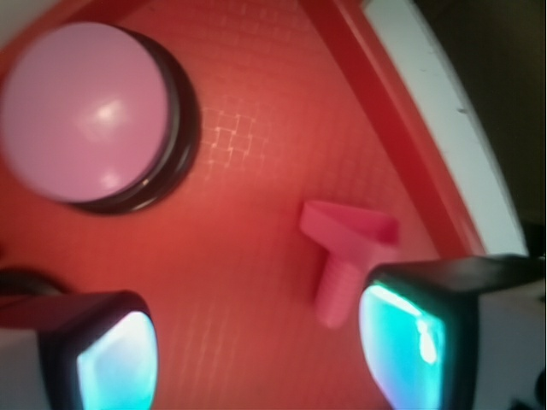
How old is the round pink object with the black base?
The photo doesn't show how old it is, so I can't tell.
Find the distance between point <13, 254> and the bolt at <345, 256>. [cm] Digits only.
16.4
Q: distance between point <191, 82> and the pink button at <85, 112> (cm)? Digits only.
5.0
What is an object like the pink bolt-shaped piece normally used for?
A bolt is normally used to fasten parts together.
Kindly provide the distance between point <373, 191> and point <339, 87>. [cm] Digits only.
5.4
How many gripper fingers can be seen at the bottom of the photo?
Two gripper fingers.
